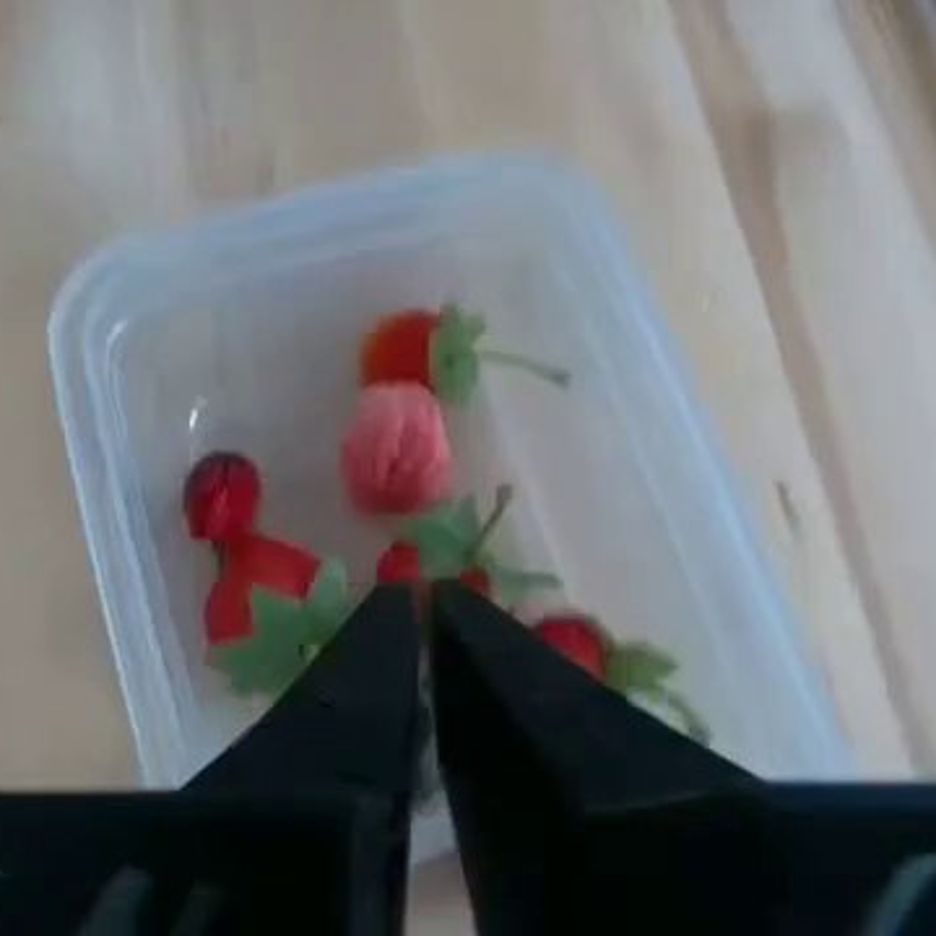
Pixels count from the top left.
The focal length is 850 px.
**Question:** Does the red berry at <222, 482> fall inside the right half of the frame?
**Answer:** no

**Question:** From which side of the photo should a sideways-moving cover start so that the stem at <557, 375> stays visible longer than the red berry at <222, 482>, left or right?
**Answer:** left

